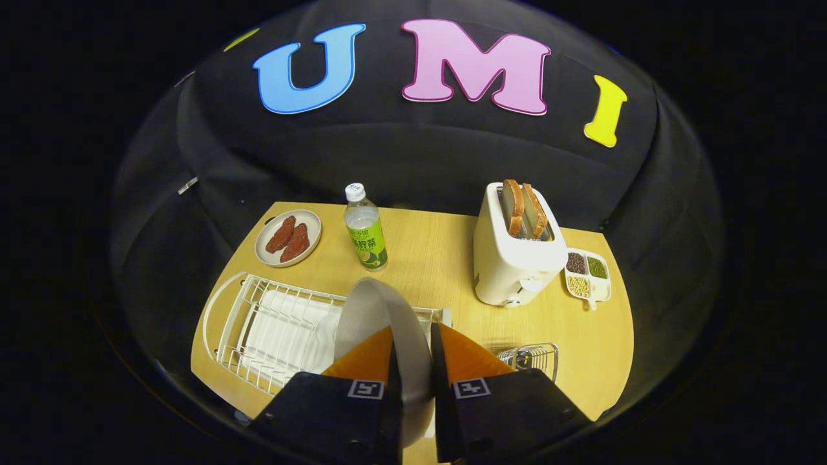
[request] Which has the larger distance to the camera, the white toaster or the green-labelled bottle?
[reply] the green-labelled bottle
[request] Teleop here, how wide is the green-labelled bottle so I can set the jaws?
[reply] 2.1 inches
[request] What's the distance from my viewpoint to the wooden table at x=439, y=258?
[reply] 17.9 inches
